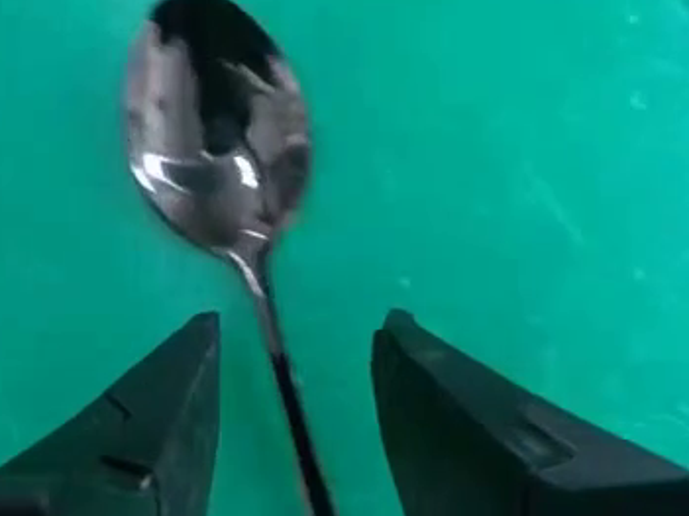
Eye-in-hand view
Depth to point (403, 363), please.
a. 342 mm
b. 174 mm
c. 89 mm
c. 89 mm
Estimate the camera's range to the handle at (289, 407).
a. 130 mm
b. 278 mm
a. 130 mm
What's the range from the camera to point (262, 112)?
a. 208 mm
b. 119 mm
c. 362 mm
b. 119 mm
What depth would a depth sensor at the camera report for point (136, 203)?
a. 68 mm
b. 34 mm
c. 135 mm
c. 135 mm
